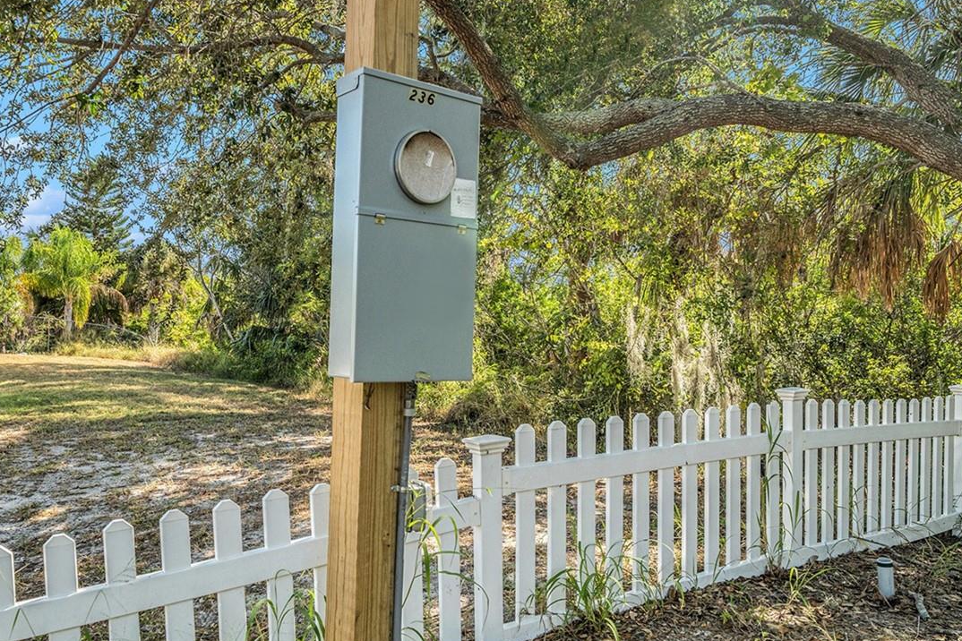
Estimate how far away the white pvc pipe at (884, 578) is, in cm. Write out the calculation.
Edge pixels: (884, 556), (887, 601)
True size ≈ 20.7 cm
Size in the image = √((887 − 884)² + (601 − 556)²) = 45 px
Focal length ≈ 720 px
Distance from the camera = focal length × true size / size in the image = 720 × 20.7 / 45 = 331.2 cm
